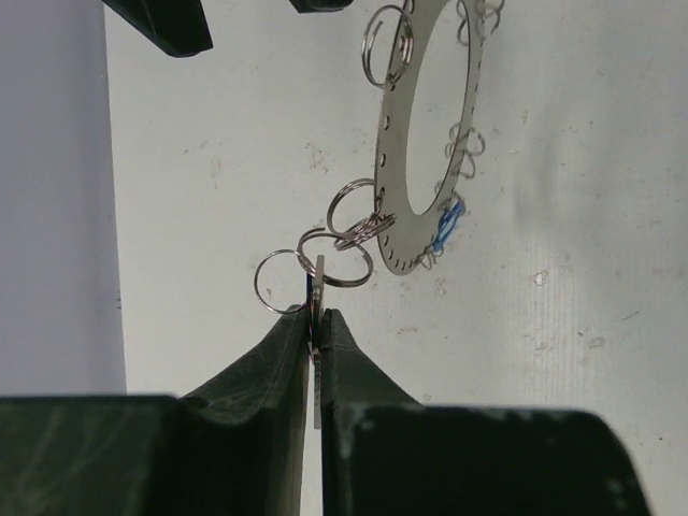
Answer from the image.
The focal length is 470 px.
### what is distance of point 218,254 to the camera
0.541 metres from the camera.

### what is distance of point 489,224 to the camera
0.373 metres from the camera.

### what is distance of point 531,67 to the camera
0.349 metres from the camera.

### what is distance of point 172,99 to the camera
0.567 metres from the camera.

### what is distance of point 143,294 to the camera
0.626 metres from the camera.

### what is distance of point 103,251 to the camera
0.673 metres from the camera.

